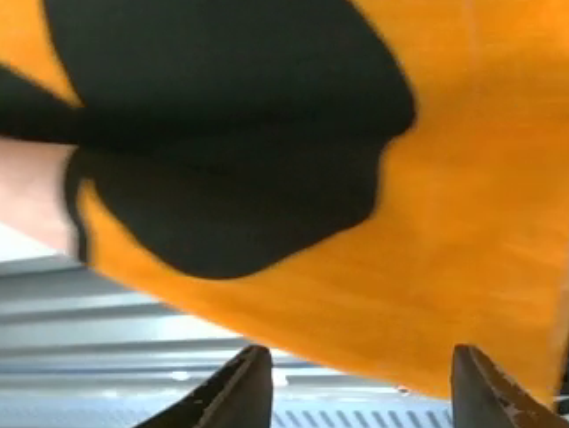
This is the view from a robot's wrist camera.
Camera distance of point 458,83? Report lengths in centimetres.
around 21.8 centimetres
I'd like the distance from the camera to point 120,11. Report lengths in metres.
around 0.245 metres
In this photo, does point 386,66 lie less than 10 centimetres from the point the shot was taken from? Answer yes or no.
no
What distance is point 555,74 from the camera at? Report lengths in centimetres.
around 20.5 centimetres
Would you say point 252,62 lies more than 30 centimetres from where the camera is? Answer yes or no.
no
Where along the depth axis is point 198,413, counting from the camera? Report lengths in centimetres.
around 10.0 centimetres
